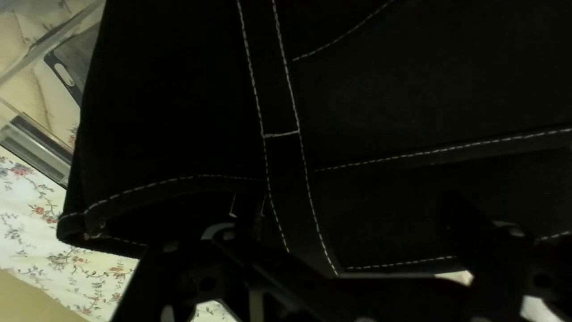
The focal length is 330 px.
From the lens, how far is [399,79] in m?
0.220

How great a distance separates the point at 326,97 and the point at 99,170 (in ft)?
0.497

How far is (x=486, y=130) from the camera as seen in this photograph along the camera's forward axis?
0.204 metres

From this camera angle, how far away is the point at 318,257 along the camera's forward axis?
209 mm

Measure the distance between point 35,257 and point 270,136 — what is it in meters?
0.692

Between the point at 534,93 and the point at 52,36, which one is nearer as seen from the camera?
the point at 534,93

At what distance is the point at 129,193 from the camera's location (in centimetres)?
16.6

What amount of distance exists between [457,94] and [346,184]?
0.311ft

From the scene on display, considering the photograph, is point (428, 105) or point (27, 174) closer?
point (428, 105)

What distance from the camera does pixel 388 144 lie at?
231 millimetres

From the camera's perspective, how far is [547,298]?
0.115m

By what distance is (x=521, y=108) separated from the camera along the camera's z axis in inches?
7.55

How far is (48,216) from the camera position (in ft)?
1.915

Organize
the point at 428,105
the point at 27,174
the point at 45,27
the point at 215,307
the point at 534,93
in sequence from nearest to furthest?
the point at 534,93 < the point at 428,105 < the point at 45,27 < the point at 27,174 < the point at 215,307

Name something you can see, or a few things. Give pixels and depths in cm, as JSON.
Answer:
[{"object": "bag", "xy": [402, 98], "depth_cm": 22.2}]

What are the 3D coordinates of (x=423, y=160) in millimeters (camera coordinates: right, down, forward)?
(91, -2, 222)

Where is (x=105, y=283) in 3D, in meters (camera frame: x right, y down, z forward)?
(-0.393, 0.257, 0.704)

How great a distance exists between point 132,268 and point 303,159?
0.599 metres
